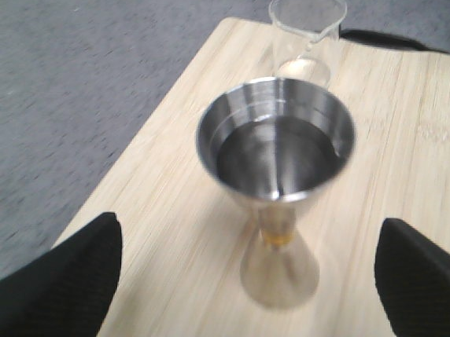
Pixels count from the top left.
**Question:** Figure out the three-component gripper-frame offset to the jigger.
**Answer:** Estimate: 0.3 inches right, 0.9 inches up and 1.0 inches forward.

